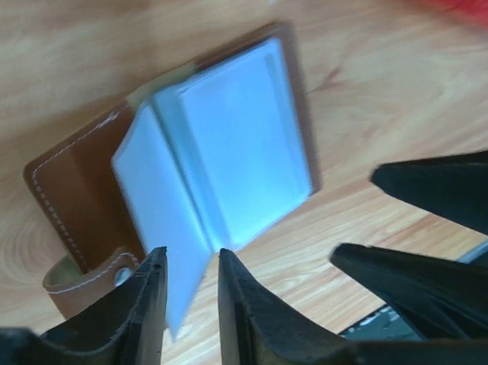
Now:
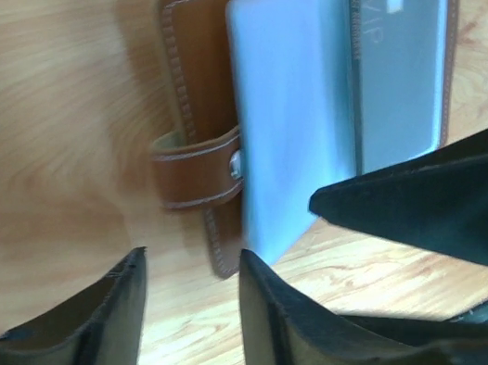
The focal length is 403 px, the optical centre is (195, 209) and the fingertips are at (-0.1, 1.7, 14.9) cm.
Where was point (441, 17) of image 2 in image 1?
[282, 91]
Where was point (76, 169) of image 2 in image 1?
out of view
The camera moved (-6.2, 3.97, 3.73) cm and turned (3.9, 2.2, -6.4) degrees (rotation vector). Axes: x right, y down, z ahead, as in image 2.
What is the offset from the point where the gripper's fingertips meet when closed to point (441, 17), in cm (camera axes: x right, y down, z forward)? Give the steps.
Match in image 1: (282, 91)
Lens distortion: small
Without the rotation = (282, 91) rotated by (-3.9, -2.2, 6.4) degrees = (275, 130)
Disparity in x = 275 - 441 = -166 px
Pixels from centre = 275 - 195 = 80 px
Depth = (focal length * move right - pixels from centre * move ahead) / disparity = (403 * (-6.2) - 80 * 3.73) / (-166) = (-2498.6 - 298.4) / (-166) = -2797 / (-166) = 16.8 cm
Right of the camera ≈ 10.4 cm
Down from the camera ≈ -8.2 cm
From the fingertips = (right, down, depth) - fingertips = (10.4, -8.2, 16.8) - (-0.1, 1.7, 14.9) = (10.5, -9.9, 1.9) cm
Between the fingers? no
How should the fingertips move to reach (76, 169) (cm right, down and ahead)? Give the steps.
Match in image 1: out of view, so can't triangulate
Depth ≈ 13.5 cm
Right of the camera = (x - centre x) * depth / focal length = (76 - 195) * 13.5 / 403 = -4.0 cm
Down from the camera = (y - centre y) * depth / focal length = (169 - 209) * 13.5 / 403 = -1.3 cm
From the fingertips = (right, down, depth) - fingertips = (-4.0, -1.3, 13.5) - (-0.1, 1.7, 14.9) = (-3.9, -3.0, -1.4) cm
Between the fingers? no
